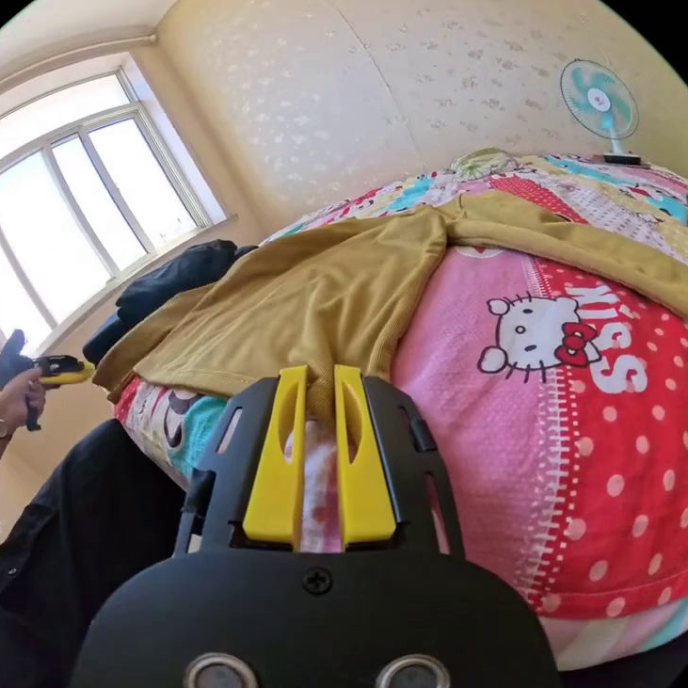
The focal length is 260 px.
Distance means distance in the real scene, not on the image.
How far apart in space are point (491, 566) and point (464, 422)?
2.45 inches

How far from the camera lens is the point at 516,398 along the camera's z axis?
108 mm

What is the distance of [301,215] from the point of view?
1.828 metres

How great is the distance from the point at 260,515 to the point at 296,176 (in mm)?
2028

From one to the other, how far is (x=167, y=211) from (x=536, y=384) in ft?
7.541

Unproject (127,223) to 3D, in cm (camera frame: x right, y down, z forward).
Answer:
(-144.5, -89.1, 134.3)

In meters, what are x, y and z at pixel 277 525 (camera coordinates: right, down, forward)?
(-0.016, 0.045, 0.054)

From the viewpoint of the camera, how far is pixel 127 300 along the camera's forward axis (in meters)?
0.513

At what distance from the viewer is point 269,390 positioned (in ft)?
0.327

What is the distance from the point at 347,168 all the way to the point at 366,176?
0.437ft

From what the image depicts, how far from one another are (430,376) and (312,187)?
6.211ft

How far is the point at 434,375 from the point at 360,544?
0.103m

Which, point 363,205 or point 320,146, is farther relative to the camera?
point 320,146

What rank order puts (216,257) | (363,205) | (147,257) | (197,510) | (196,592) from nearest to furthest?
(196,592), (197,510), (216,257), (363,205), (147,257)

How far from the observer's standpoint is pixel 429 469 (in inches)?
2.84

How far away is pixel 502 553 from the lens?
0.218 ft

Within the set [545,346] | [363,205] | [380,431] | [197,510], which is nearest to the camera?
[197,510]

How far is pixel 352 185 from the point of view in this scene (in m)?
1.547

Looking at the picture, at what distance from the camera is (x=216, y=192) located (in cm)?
168.5

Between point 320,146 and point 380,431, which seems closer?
point 380,431

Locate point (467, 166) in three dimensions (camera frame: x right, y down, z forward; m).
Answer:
(0.529, -0.758, 0.929)

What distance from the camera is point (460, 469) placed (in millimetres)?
96
